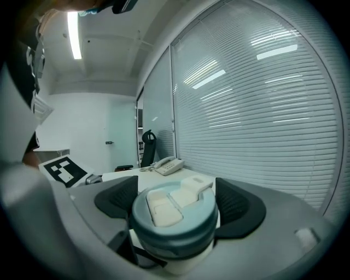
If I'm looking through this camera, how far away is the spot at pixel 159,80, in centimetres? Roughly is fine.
106cm.
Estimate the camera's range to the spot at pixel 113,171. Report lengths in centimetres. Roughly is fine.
197cm.
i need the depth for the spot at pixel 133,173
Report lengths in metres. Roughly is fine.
0.57m.
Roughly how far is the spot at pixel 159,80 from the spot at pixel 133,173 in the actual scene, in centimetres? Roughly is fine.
121cm.
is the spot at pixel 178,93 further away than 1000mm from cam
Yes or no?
No.
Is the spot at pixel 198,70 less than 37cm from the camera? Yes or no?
No.
